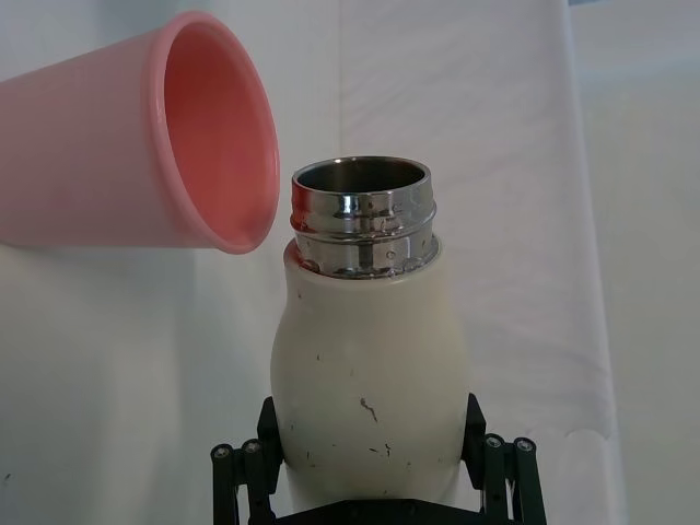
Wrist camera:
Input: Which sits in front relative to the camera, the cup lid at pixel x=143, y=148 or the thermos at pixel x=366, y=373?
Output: The closer one is the cup lid.
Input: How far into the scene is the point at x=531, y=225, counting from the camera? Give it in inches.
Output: Approximately 19.5 inches.
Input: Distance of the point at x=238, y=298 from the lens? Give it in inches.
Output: Somewhere near 11.4 inches.
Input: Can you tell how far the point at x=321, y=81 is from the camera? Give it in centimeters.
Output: About 50.8 centimeters from the camera.
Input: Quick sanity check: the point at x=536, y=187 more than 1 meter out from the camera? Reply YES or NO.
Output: NO
